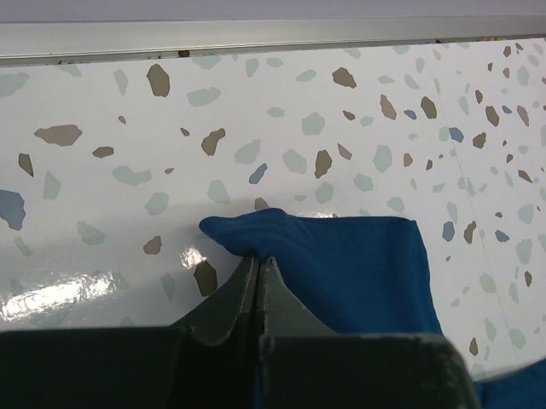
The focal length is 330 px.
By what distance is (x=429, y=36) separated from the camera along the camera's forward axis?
279mm

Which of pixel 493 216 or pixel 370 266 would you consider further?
pixel 493 216

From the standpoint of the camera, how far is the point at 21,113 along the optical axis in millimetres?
169

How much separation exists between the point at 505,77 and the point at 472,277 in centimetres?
19.0

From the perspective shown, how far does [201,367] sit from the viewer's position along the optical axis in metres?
0.046

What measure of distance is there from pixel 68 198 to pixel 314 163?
0.473ft

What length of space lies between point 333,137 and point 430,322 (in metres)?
0.142

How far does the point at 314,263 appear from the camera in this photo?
0.611ft

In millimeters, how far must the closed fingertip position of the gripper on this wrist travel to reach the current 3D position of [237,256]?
50

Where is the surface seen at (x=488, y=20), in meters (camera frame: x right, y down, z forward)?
(0.196, -0.174, 0.307)

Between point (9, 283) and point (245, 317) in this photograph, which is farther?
point (9, 283)

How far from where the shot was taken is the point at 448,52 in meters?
0.281

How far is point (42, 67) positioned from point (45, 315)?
0.421 ft

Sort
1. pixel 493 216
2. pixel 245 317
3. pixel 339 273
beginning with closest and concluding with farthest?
pixel 245 317 < pixel 339 273 < pixel 493 216

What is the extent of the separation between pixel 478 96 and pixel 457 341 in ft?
0.667

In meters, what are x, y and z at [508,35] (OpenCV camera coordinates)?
(0.220, -0.165, 0.315)

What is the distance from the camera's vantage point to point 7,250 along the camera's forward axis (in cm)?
15.9

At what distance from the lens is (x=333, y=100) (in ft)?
0.768

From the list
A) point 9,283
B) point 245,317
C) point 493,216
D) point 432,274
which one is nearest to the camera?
point 245,317

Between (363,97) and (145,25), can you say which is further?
(363,97)

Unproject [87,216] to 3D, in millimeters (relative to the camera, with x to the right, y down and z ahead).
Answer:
(-100, 5, 172)

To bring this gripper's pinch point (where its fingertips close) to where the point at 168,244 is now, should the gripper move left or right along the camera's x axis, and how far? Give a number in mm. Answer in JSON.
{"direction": "left", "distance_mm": 53}

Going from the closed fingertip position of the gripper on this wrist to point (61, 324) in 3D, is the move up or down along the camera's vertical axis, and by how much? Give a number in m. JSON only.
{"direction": "down", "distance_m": 0.033}

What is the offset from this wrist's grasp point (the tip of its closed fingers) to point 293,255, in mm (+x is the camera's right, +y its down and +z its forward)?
(16, 1, 26)

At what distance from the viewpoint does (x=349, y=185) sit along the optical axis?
22.8 centimetres

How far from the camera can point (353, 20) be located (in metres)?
0.255

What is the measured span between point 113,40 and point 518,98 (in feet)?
1.106
